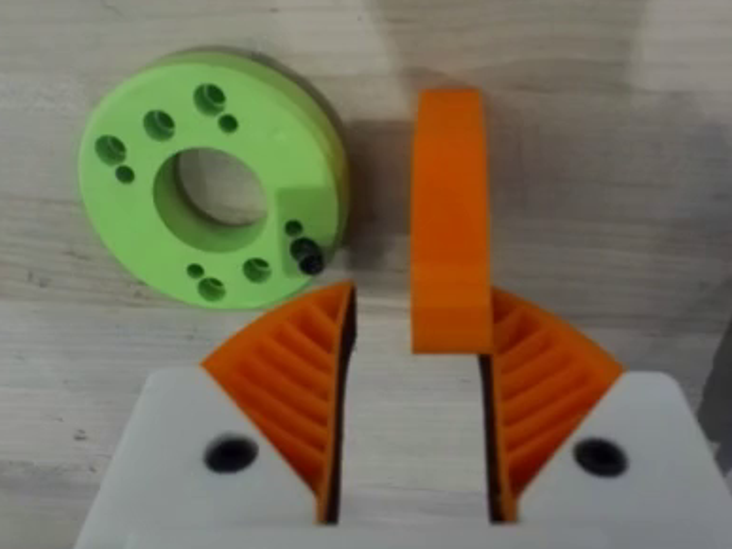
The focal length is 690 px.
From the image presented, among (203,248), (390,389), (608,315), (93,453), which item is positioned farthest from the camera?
(93,453)

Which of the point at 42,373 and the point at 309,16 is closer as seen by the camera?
the point at 309,16

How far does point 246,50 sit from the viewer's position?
0.739 feet

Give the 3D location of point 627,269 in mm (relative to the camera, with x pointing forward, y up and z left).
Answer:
(254, 2, -97)

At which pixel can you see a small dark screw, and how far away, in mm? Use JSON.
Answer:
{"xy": [309, 260], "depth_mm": 238}

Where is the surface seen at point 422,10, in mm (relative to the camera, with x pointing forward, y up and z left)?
(214, 83, -18)

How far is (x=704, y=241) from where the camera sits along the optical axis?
0.804ft

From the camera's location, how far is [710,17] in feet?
0.678

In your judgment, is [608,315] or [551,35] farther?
[608,315]

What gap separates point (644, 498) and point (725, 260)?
17.0cm

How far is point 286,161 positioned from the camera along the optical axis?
0.223 m

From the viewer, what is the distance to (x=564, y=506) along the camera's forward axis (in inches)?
4.23

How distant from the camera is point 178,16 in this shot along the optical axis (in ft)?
0.728

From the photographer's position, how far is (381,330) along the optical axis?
0.911 feet

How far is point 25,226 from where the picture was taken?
0.268 meters

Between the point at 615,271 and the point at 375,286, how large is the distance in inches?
3.57

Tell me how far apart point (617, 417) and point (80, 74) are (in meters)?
0.202

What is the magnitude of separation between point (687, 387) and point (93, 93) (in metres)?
0.251
